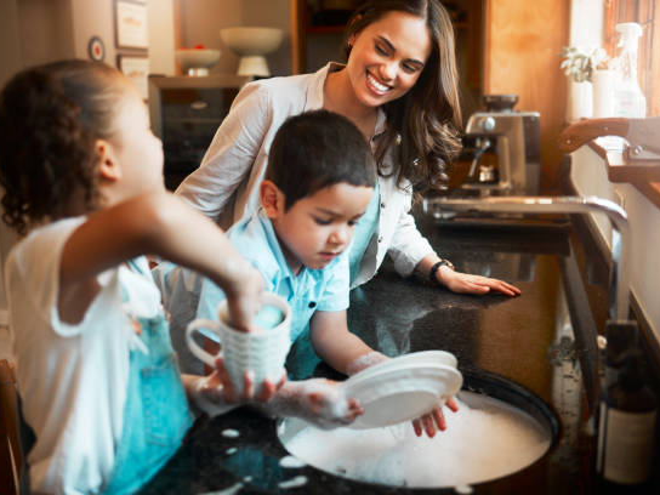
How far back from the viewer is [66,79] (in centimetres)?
69

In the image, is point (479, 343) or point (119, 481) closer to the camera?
point (119, 481)

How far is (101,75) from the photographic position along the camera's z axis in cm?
72

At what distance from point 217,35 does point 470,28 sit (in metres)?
1.76

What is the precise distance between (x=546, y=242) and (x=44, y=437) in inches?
69.2

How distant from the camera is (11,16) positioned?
4181 millimetres

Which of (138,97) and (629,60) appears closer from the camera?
(138,97)

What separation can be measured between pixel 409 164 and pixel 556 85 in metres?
2.17

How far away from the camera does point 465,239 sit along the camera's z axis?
218cm

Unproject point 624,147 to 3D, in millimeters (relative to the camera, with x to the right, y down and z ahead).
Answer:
(660, -224, 1503)

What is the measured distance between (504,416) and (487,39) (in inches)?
113

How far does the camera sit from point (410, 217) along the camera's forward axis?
5.79 ft

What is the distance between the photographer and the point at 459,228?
2311 mm

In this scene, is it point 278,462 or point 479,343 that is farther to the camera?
point 479,343

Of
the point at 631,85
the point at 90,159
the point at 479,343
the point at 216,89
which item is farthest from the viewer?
the point at 216,89

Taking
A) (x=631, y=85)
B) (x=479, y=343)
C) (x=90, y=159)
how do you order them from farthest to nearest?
1. (x=631, y=85)
2. (x=479, y=343)
3. (x=90, y=159)

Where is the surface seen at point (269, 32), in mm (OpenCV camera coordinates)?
(-386, -1387, 4345)

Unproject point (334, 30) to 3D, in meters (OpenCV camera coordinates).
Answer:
(0.03, -1.47, 4.57)

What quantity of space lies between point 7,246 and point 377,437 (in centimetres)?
407

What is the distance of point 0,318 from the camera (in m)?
4.49

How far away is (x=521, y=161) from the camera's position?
2.75 meters

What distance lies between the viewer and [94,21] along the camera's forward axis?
4.42 metres

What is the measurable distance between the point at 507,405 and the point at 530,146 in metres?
1.86
